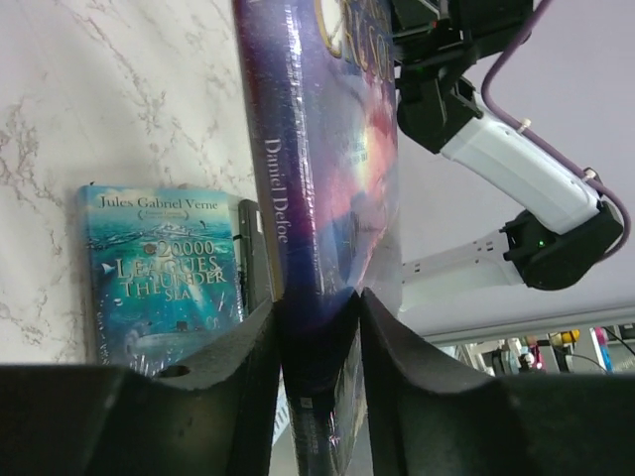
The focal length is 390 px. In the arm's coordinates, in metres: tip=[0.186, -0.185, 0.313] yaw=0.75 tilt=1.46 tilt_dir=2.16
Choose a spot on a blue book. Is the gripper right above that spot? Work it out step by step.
Blue book: at (160, 243)
Where the gripper would land: (6, 371)
Gap right in the picture ≈ 0.079 m
Gap up in the picture ≈ 0.136 m
Picture right, in the arm's axes = (cos(yaw), sin(yaw)) = (cos(0.75), sin(0.75)) = (0.732, 0.682)
Picture up, in the arm's axes = (-sin(yaw), cos(yaw)) = (-0.682, 0.732)
Move = gap right · picture right + gap up · picture up = 0.079 · (0.732, 0.682) + 0.136 · (-0.682, 0.732) = (-0.035, 0.153) m
Target = tip + move = (0.186, -0.185) + (-0.035, 0.153) = (0.151, -0.032) m
Length of the move = √((-0.035)² + 0.153²) = 0.157 m
Lined up (within 0.02 m)? 0.157 ≥ 0.02, so no
